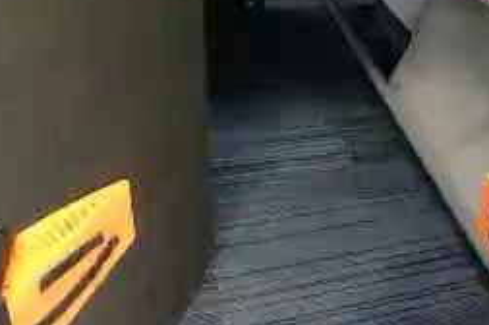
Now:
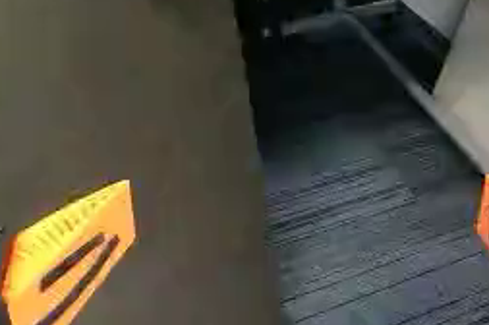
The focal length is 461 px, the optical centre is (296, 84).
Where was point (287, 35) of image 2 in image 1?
[268, 9]
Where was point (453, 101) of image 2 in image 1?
[403, 87]
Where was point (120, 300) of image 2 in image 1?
[73, 130]
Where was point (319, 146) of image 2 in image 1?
[278, 108]
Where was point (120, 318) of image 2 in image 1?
[71, 144]
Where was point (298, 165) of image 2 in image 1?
[255, 121]
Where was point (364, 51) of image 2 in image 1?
[337, 35]
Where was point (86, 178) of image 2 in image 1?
[62, 21]
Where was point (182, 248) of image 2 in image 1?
[128, 116]
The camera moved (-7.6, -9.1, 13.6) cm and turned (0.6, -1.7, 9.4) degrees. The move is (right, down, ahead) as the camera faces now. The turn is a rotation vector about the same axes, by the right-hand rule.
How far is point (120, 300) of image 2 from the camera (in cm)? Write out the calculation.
Same point in image 1: (73, 130)
Lens distortion: small
Corrected for the turn = (73, 130) rotated by (-0.6, 1.7, -9.4) degrees = (100, 168)
Disparity in y = 168 - 300 = -132 px
Pixels from centre = 168 - 84 = 84 px
Depth = (focal length * move down - pixels from centre * move ahead) / disparity = (461 * (-9.1) - 84 * 13.6) / (-132) = (-4195.1 - 1142.4) / (-132) = -5337.5 / (-132) = 40.4 cm
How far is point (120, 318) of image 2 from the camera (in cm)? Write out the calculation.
Same point in image 1: (71, 144)
Lens distortion: small
Corrected for the turn = (71, 144) rotated by (-0.6, 1.7, -9.4) degrees = (100, 182)
Disparity in y = 182 - 318 = -136 px
Pixels from centre = 182 - 84 = 98 px
Depth = (focal length * move down - pixels from centre * move ahead) / disparity = (461 * (-9.1) - 98 * 13.6) / (-136) = (-4195.1 - 1332.8) / (-136) = -5527.9 / (-136) = 40.6 cm
